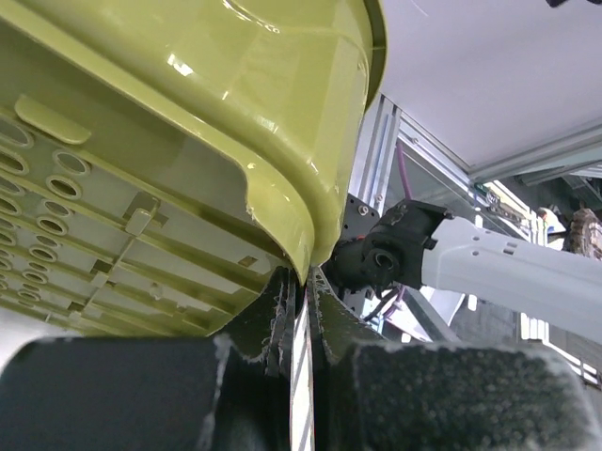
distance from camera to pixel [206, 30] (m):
0.11
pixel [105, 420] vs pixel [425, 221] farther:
pixel [425, 221]
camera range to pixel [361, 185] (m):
0.54
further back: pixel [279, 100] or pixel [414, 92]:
pixel [414, 92]
